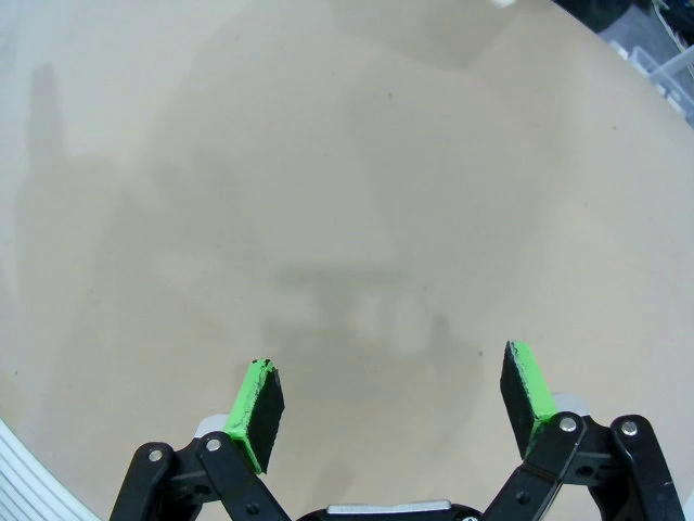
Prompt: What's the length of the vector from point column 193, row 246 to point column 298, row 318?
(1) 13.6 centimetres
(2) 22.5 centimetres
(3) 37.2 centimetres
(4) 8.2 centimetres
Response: (4) 8.2 centimetres

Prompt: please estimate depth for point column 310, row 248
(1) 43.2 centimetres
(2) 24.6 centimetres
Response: (2) 24.6 centimetres

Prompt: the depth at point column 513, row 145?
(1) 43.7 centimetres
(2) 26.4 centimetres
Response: (2) 26.4 centimetres

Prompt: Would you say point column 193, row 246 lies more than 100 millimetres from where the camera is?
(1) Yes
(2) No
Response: (1) Yes

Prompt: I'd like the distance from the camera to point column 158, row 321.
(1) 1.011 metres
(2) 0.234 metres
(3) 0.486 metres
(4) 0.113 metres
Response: (2) 0.234 metres

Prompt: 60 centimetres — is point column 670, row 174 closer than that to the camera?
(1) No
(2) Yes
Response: (2) Yes

